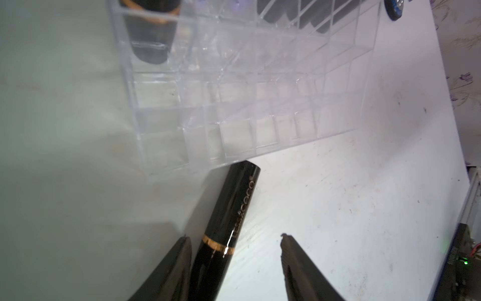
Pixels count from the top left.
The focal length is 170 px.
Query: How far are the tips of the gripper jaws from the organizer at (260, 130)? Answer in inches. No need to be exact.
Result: 3in
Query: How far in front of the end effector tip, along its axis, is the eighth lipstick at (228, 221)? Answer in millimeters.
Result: 8mm
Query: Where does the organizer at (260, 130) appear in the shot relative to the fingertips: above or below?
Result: above
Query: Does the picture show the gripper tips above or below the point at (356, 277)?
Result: above
